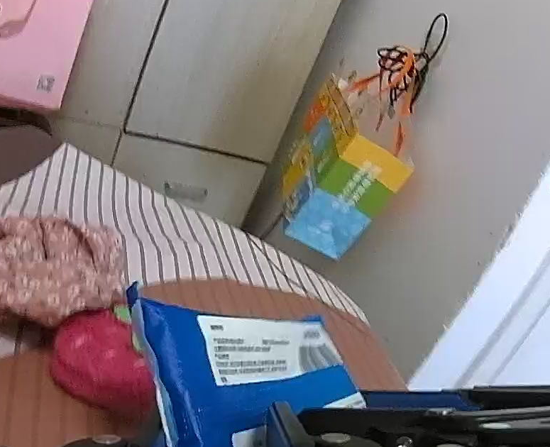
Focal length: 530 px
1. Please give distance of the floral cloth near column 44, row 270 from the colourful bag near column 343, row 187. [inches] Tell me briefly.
Roughly 22.7 inches in a straight line.
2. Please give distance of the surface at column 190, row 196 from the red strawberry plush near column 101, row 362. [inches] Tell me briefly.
Roughly 38.3 inches in a straight line.
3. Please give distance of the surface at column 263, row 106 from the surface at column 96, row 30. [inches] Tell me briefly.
Roughly 15.3 inches in a straight line.
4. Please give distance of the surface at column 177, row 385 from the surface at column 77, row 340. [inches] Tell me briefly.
Roughly 3.9 inches in a straight line.
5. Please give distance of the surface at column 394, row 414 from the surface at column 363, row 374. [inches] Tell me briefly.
Roughly 8.8 inches in a straight line.
